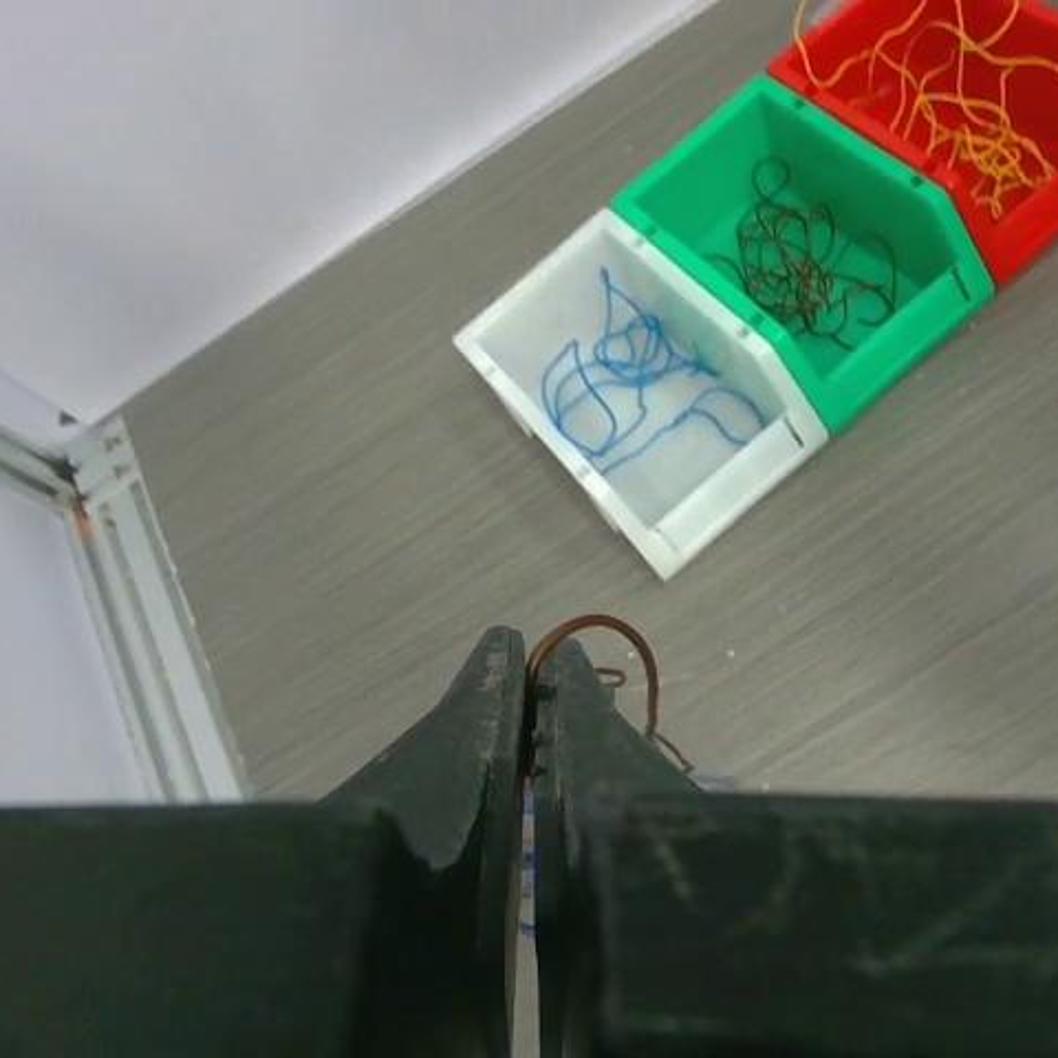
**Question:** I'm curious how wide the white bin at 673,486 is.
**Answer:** Roughly 12.0 centimetres

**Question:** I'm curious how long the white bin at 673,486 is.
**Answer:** Roughly 18.5 centimetres

